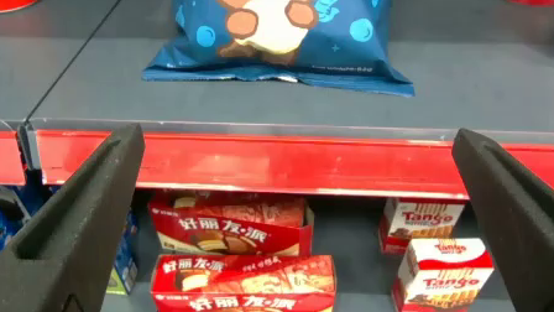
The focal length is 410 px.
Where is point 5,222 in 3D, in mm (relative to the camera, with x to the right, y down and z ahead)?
(-401, 98, 598)

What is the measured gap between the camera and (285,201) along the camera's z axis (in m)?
0.60

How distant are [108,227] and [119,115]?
219 mm

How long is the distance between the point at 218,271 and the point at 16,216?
33.2cm

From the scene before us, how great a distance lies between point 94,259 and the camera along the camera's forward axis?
8.8 cm

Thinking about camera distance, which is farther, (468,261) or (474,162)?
(468,261)

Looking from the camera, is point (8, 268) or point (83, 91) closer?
point (8, 268)

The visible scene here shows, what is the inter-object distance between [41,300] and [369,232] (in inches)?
25.03

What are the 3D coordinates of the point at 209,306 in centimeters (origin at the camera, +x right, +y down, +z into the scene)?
(-8.6, 19.4, 52.8)

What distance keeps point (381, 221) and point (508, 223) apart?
582 mm

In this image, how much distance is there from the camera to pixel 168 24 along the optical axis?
396 mm

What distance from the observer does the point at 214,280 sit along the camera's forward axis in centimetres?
52.1

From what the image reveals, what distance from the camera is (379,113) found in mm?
300

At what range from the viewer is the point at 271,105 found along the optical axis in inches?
12.06

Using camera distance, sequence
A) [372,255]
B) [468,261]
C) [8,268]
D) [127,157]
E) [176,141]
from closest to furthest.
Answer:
[8,268] < [127,157] < [176,141] < [468,261] < [372,255]

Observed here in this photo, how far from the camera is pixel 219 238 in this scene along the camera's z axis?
0.62m

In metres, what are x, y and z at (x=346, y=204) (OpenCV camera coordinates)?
(0.121, 0.083, 0.701)

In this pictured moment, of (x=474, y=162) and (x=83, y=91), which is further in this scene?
(x=83, y=91)

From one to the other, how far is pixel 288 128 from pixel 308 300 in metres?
0.31

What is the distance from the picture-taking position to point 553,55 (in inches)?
13.86

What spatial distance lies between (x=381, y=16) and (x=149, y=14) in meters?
0.24

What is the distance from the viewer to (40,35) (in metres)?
0.38

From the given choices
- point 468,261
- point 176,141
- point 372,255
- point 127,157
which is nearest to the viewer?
point 127,157
